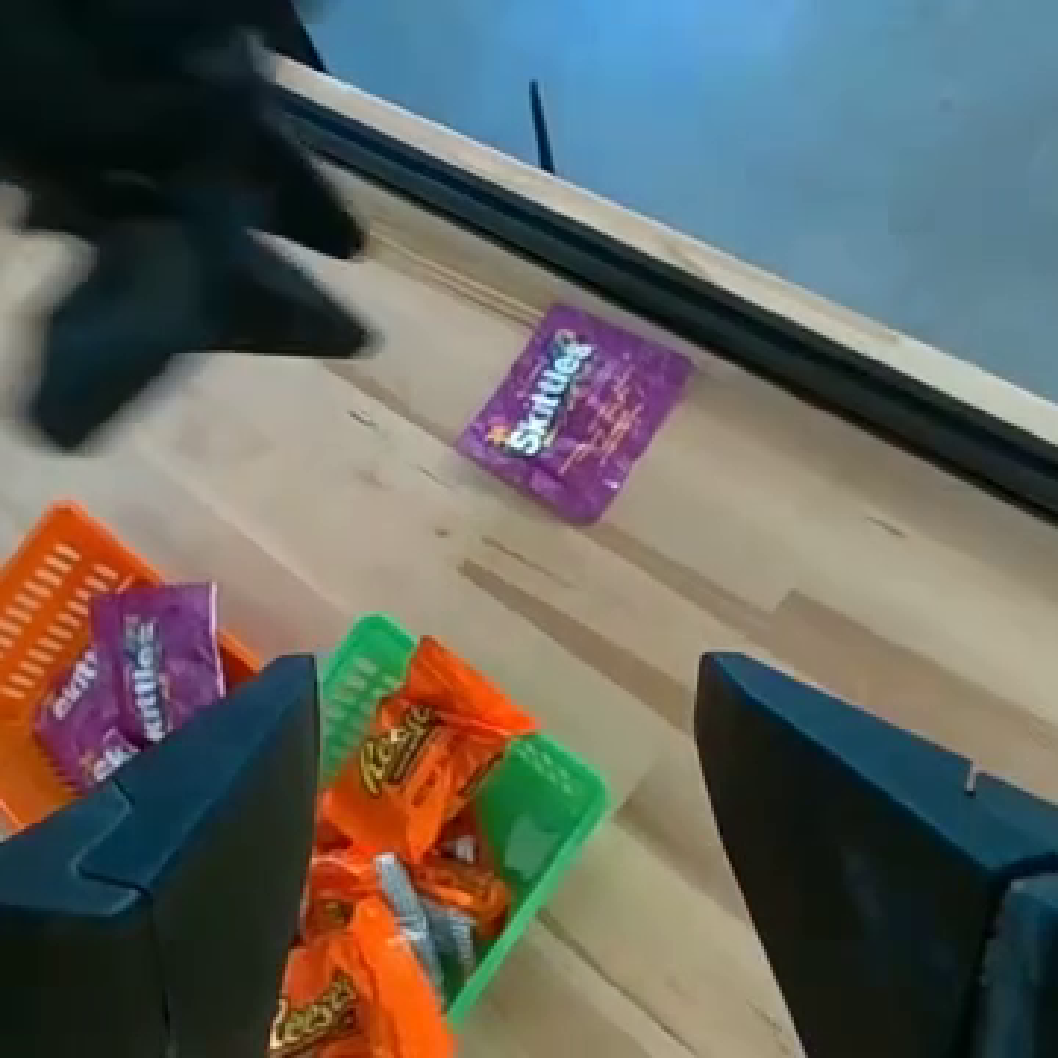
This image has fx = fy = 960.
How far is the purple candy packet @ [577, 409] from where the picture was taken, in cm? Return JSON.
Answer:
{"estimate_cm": 41.6}
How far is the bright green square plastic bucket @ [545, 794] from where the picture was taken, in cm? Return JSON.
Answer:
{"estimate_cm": 35.1}
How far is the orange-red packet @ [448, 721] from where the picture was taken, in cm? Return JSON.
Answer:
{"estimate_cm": 33.2}
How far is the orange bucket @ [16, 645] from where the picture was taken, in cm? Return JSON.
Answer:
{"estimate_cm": 43.6}
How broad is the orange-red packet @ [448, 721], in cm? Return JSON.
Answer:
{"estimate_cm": 4.4}
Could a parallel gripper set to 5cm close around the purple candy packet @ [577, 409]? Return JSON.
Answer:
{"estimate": false}
